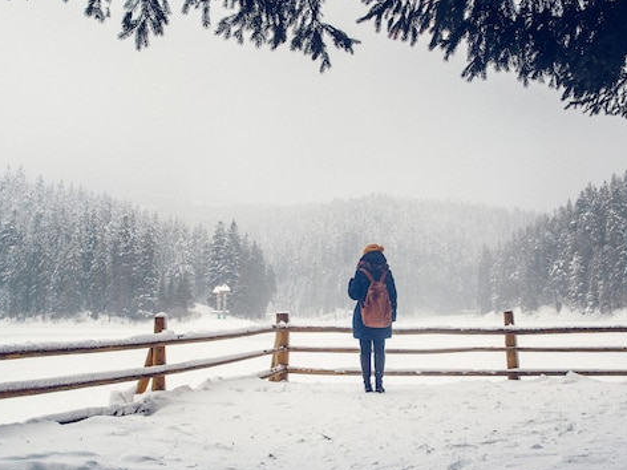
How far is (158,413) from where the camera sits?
5.30 m

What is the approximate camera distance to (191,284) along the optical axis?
77159 millimetres

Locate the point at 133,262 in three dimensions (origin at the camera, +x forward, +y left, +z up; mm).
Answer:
(64514, 24082, -3626)

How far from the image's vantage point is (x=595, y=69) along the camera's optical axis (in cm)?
319

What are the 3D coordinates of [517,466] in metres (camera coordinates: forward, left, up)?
(3.40, -1.48, -1.68)

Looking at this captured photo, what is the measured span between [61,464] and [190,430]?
1.42 m

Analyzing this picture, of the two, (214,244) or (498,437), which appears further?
(214,244)

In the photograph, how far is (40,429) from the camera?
4.20m

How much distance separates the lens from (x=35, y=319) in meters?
68.3

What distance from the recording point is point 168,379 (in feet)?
73.4

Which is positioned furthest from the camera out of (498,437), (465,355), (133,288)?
(133,288)

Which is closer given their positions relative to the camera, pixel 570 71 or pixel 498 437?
pixel 570 71

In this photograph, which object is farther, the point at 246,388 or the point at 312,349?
the point at 312,349

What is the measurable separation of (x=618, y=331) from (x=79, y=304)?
70774 mm

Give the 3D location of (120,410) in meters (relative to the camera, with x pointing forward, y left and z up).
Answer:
(5.10, 2.03, -1.85)

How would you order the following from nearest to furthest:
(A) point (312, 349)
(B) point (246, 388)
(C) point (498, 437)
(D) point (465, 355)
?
(C) point (498, 437) → (B) point (246, 388) → (A) point (312, 349) → (D) point (465, 355)

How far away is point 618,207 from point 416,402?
68859mm

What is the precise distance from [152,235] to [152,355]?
67.0 metres

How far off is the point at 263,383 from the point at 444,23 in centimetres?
569

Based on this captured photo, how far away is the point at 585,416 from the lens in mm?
4992

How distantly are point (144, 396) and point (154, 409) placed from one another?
0.92 ft

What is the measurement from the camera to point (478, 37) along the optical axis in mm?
3451

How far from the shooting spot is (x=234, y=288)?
68448 millimetres
